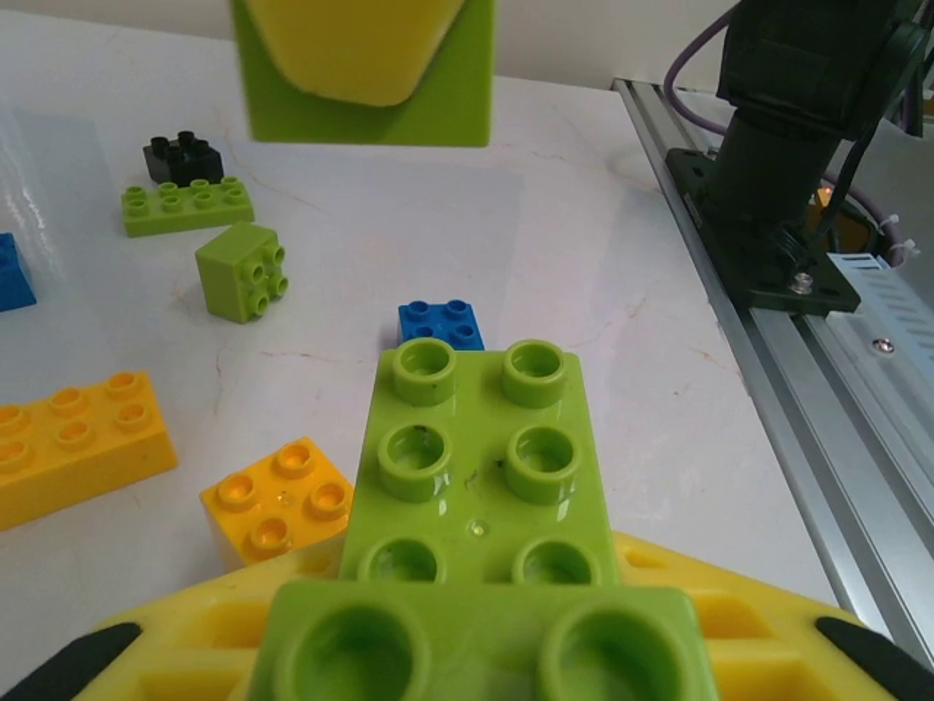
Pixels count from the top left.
### What's the planar correction from the current tool axis to the lime green lego brick located at (172,208)?
A. left by 15.8 cm, up by 0.9 cm
B. right by 15.8 cm, up by 0.9 cm
A. left by 15.8 cm, up by 0.9 cm

### Find the left/right offset of the blue brick located at (448,322) relative to the tips of the gripper. I need it in centimeters.
Left by 1.1 cm

### Tell me which way, left or right, the TCP should go for the orange lego brick located at (79,444).
A. right
B. left
B. left

### How much further along its pointing direction must the tool tip go to reach the level of the blue brick located at (448,322)?
A. 6.9 cm
B. 15.1 cm
C. 3.1 cm
B. 15.1 cm

### Moving forward 16 cm along where it's aimed, does the hand stay short of the orange lego brick located at (79,444)?
A. No
B. Yes
A. No

